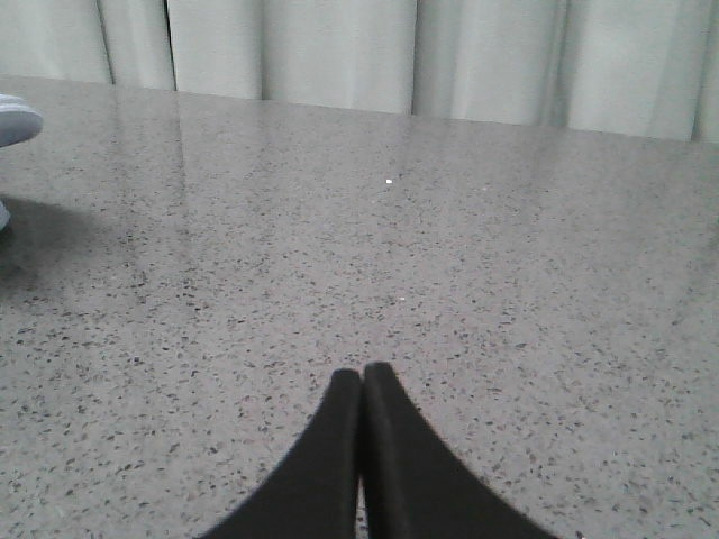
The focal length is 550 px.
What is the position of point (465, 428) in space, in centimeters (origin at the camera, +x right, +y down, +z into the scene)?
(3.8, 6.4, 20.6)

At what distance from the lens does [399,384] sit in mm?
103

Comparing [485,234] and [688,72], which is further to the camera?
[688,72]

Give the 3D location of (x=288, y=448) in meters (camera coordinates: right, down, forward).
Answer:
(-0.026, 0.066, 0.192)

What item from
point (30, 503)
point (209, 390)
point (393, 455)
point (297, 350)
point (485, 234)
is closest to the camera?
point (393, 455)

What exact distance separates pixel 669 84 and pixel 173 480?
0.586 meters

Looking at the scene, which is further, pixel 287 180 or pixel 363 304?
pixel 287 180

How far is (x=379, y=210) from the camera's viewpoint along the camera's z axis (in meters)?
0.376

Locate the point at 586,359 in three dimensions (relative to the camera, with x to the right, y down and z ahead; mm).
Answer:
(99, 45, 247)

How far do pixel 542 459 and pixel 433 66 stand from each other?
484 millimetres

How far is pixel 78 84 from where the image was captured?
614mm

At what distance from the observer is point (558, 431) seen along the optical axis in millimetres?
207

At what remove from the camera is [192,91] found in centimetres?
62.3

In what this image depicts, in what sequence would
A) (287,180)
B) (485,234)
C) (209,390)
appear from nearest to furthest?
(209,390), (485,234), (287,180)

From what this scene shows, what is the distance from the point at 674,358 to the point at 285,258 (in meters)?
0.198

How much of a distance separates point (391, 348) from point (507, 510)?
7.05 inches

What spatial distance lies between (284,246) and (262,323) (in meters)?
0.078

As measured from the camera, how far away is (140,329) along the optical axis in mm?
245

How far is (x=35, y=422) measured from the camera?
0.195 metres

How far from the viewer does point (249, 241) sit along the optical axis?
1.060 feet

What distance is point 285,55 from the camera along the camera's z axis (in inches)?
23.87

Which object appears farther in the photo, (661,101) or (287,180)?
(661,101)

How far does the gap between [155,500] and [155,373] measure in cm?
6.0
